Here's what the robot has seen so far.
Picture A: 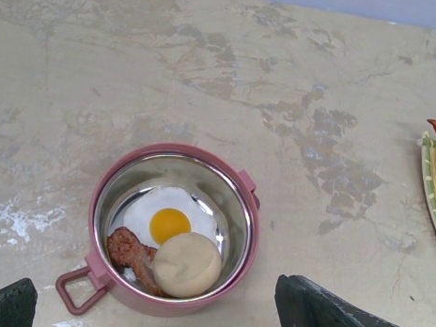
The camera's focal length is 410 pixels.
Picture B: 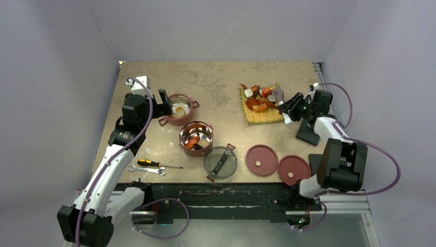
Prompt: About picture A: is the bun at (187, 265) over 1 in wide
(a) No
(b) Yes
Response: b

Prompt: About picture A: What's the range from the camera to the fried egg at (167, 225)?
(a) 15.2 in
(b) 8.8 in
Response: a

